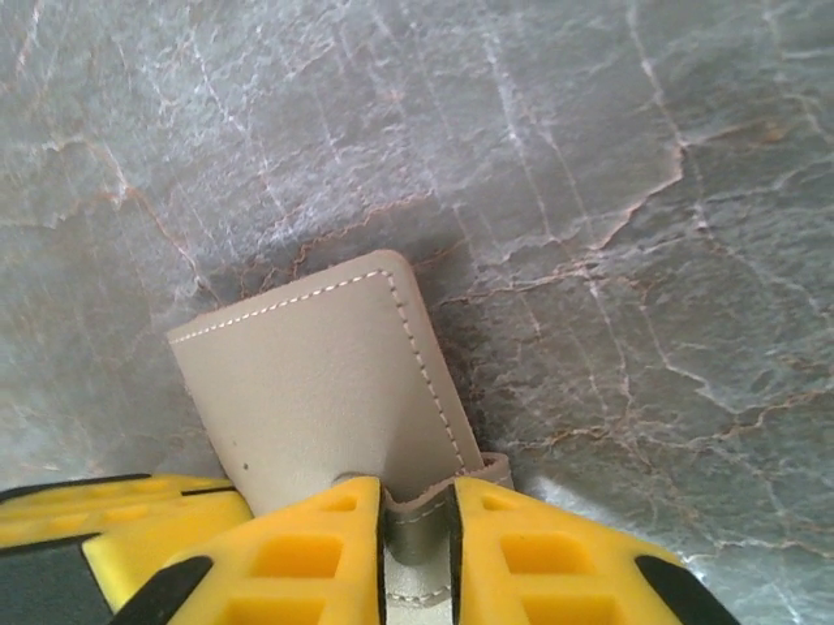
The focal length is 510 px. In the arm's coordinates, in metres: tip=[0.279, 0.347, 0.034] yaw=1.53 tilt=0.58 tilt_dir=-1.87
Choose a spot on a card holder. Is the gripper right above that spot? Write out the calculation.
Card holder: at (312, 378)
Where the gripper would land: (424, 499)
Offset right in the image ≈ -0.027 m
Offset up in the image ≈ 0.018 m
Image right, in the arm's axes = (cos(yaw), sin(yaw)) = (cos(1.53), sin(1.53)) = (0.041, 0.999)
Image up, in the arm's axes = (-sin(yaw), cos(yaw)) = (-0.999, 0.041)
Move = offset right × image right + offset up × image up = -0.027 × (0.041, 0.999) + 0.018 × (-0.999, 0.041) = (-0.019, -0.026) m
Target = tip + move = (0.279, 0.347) + (-0.019, -0.026) = (0.260, 0.321) m
Distance to move = √((-0.019)² + (-0.026)²) = 0.032 m
Lined up (within 0.02 m)? 0.032 ≥ 0.02, so no
